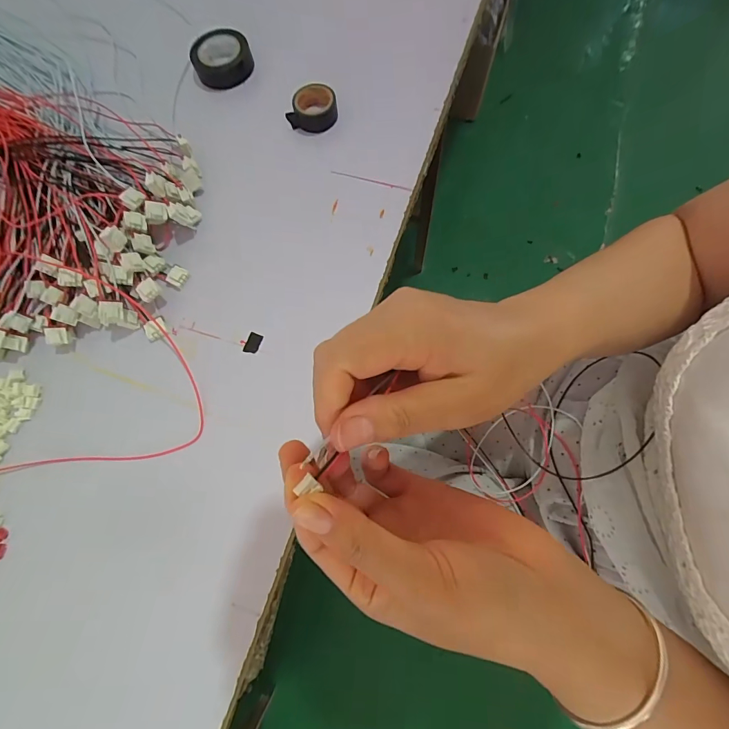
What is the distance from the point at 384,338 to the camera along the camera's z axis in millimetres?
161

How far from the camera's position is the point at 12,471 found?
30.2 centimetres

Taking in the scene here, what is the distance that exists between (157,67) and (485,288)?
40.64 inches

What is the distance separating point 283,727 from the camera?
136.2cm

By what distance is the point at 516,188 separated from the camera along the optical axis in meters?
1.60

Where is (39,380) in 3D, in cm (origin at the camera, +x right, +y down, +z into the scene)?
(-27.2, 1.3, 32.6)

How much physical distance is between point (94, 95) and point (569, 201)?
5.757 ft

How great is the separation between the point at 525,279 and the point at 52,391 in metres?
1.25

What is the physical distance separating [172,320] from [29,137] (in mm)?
236

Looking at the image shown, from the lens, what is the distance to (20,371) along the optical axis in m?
0.33

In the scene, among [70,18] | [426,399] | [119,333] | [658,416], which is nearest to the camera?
[426,399]

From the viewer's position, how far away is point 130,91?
16.56 inches

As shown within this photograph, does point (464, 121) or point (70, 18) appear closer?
point (70, 18)

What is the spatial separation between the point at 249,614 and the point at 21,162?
1.444 feet

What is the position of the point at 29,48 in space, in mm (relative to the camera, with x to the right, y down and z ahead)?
(-387, -364, 450)

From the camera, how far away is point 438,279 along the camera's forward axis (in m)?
1.22

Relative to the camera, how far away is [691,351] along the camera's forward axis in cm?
22.7

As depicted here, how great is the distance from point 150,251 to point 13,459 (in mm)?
197

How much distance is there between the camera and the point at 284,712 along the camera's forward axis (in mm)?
1390

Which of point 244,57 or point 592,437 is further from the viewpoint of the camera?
point 244,57

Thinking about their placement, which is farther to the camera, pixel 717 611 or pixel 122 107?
pixel 122 107

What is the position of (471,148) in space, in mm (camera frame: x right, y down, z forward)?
(396, -795, 1437)

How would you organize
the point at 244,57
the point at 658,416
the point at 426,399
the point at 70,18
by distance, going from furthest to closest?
the point at 70,18 > the point at 244,57 > the point at 658,416 > the point at 426,399
